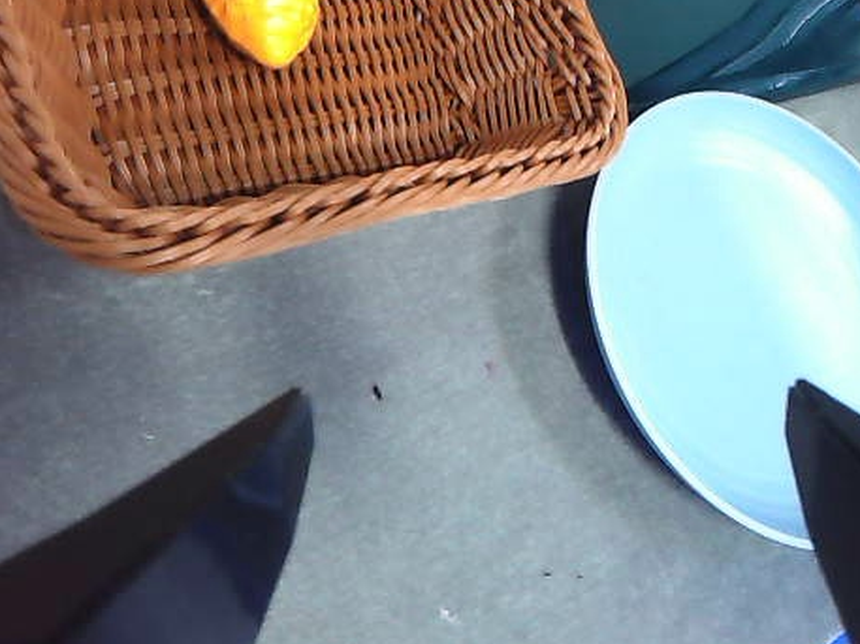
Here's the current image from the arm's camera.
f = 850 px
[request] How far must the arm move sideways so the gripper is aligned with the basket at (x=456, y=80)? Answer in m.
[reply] left 0.040
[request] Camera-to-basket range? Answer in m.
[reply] 0.342
